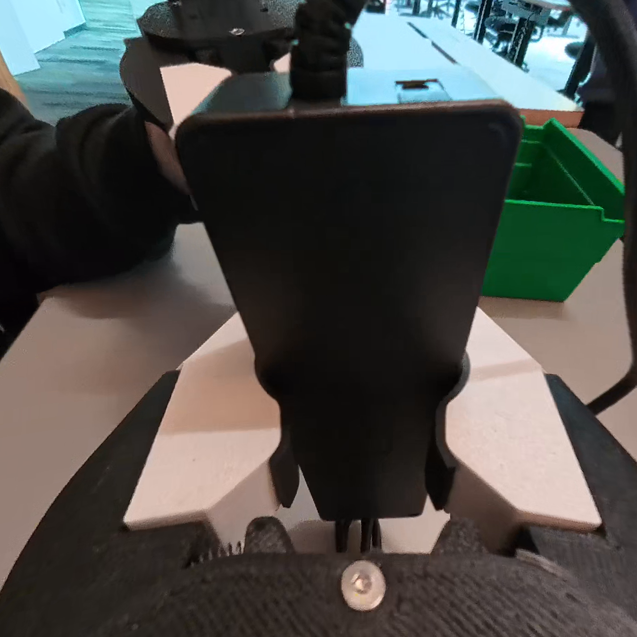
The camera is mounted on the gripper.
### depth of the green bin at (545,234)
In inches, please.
11.0 in

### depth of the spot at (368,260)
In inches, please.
2.6 in

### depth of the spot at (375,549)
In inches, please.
7.1 in

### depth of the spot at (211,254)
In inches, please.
15.1 in

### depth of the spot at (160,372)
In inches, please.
11.1 in

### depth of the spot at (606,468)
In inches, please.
2.5 in

